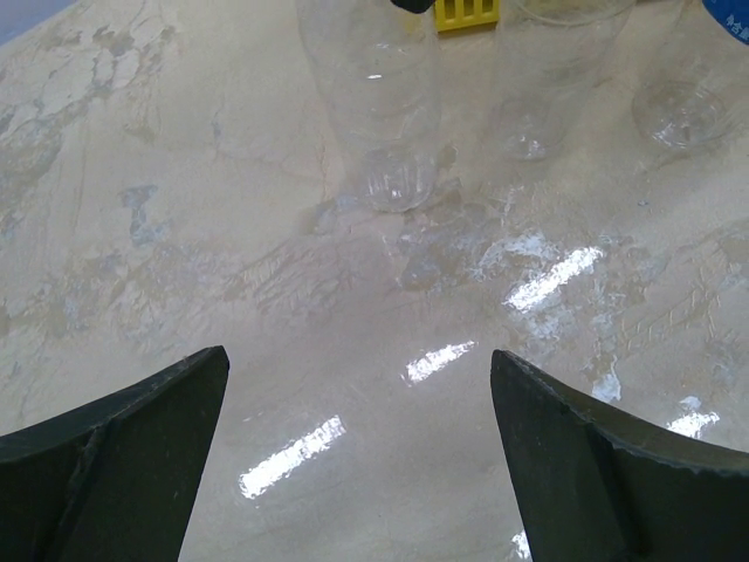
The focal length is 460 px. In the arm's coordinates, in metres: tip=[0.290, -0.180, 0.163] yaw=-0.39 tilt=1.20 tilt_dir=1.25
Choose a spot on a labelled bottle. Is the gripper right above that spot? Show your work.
Labelled bottle: at (691, 102)
Where the gripper would land: (404, 404)
Error right in the picture ≈ 0.195 m
Error up in the picture ≈ 0.186 m
Picture right, in the arm's axes = (cos(yaw), sin(yaw)) = (cos(-0.39), sin(-0.39)) = (0.925, -0.380)
Picture up, in the arm's axes = (-sin(yaw), cos(yaw)) = (0.380, 0.925)
Move = error right × picture right + error up × picture up = 0.195 × (0.925, -0.380) + 0.186 × (0.380, 0.925) = (0.251, 0.098) m
New position = tip + move = (0.290, -0.180) + (0.251, 0.098) = (0.541, -0.082) m
Distance to move = √(0.251² + 0.098²) = 0.269 m
Lined up (within 0.02 m)? 0.269 ≥ 0.02, so no
